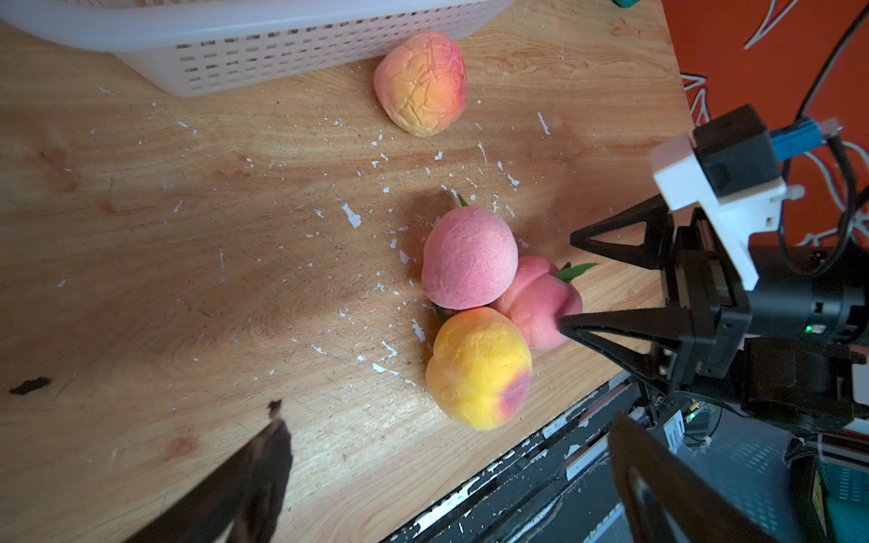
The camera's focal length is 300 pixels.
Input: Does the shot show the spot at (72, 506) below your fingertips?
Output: yes
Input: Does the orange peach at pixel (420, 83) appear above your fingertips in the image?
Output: yes
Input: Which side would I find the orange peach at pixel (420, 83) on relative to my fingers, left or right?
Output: left
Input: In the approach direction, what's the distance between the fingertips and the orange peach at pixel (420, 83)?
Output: 7.5 inches
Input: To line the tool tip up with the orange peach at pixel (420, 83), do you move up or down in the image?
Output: up
